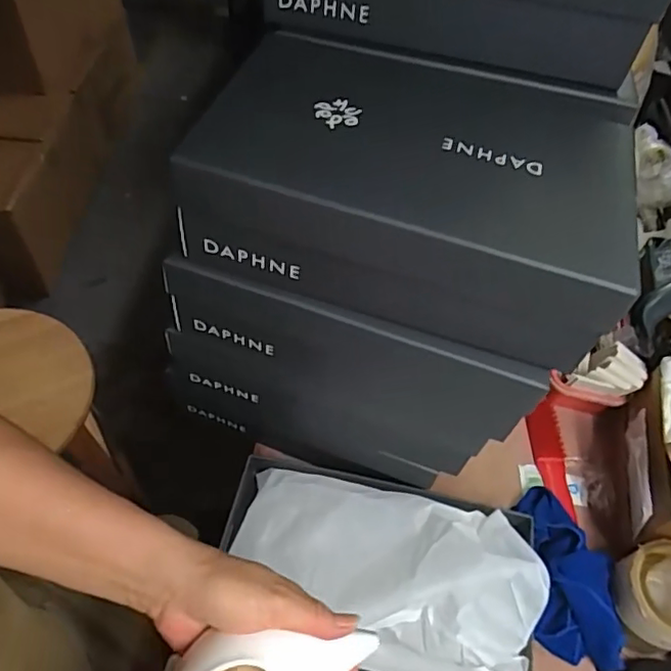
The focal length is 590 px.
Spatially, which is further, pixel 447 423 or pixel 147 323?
pixel 147 323

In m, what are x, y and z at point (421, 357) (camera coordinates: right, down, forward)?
(0.064, 0.016, 0.439)

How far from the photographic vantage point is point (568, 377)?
69.6cm

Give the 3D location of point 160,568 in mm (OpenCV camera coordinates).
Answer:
(-107, 142, 362)

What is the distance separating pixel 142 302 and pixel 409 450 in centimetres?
117.6

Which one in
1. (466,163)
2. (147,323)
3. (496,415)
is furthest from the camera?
(147,323)

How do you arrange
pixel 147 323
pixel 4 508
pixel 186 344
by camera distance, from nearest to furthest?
pixel 4 508, pixel 186 344, pixel 147 323

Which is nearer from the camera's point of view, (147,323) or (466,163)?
(466,163)

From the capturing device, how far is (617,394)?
0.682 m

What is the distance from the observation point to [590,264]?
1.218 feet

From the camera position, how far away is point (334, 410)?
21.88 inches

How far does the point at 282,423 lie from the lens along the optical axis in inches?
23.98

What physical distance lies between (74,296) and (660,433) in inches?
55.93

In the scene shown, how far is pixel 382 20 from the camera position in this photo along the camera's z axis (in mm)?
464

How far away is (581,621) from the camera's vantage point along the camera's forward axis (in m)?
0.557

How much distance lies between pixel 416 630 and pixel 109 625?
0.867 feet

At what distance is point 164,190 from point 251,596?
5.451ft

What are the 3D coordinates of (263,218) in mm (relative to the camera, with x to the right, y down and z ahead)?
(-47, -77, 387)

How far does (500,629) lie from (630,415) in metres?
0.309

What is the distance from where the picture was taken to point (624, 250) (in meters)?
0.375

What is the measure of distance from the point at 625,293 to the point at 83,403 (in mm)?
716

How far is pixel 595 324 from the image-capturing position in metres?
0.375

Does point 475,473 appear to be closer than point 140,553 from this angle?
No
